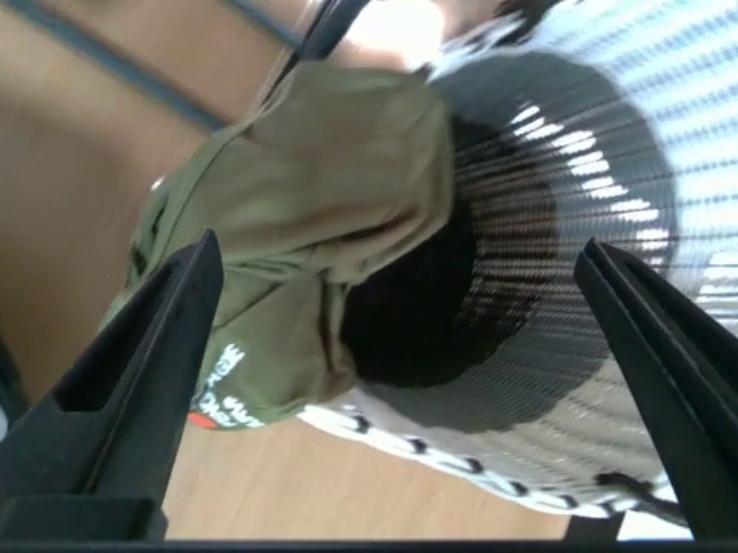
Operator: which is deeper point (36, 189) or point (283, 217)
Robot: point (36, 189)
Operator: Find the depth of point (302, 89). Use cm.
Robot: 24.3
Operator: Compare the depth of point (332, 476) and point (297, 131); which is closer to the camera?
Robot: point (297, 131)
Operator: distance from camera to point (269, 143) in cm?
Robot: 23.2
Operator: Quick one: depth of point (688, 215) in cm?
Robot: 48.0
